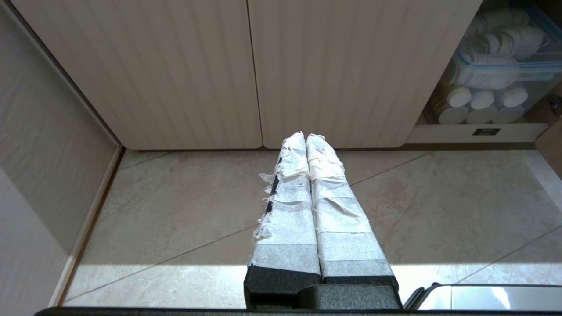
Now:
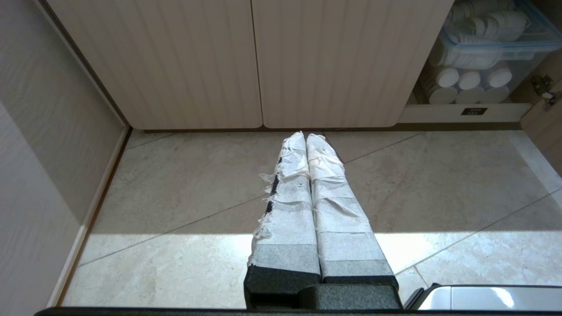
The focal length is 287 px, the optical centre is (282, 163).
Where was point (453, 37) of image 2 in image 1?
[466, 56]
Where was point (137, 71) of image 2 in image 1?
[129, 92]
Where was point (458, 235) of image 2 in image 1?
[471, 268]
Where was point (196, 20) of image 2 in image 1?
[191, 42]
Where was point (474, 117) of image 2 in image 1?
[486, 137]
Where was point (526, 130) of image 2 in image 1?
[541, 150]
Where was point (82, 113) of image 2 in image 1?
[70, 136]
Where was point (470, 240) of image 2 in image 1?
[484, 273]
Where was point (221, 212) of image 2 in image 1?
[219, 240]
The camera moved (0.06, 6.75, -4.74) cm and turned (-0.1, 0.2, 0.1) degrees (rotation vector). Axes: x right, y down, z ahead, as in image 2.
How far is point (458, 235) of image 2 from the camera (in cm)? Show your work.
Same point in image 1: (471, 268)
Lens distortion: small
Without the rotation = (471, 268) rotated by (0.1, -0.2, -0.1) degrees = (470, 267)
Disparity in y = 267 - 235 = 32 px
Pixels from centre = 267 - 163 = 104 px
Depth = (focal length * move down - pixels from centre * move ahead) / disparity = (287 * 6.75 - 104 * (-4.74)) / 32 = (1937.25 - (-492.96)) / 32 = 2430.21 / 32 = 75.9 cm
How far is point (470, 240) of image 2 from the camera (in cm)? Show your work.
Same point in image 1: (484, 273)
Lens distortion: small
Without the rotation = (484, 273) rotated by (0.1, -0.2, -0.1) degrees = (483, 272)
Disparity in y = 272 - 240 = 32 px
Pixels from centre = 272 - 163 = 109 px
Depth = (focal length * move down - pixels from centre * move ahead) / disparity = (287 * 6.75 - 109 * (-4.74)) / 32 = (1937.25 - (-516.66)) / 32 = 2453.91 / 32 = 76.7 cm
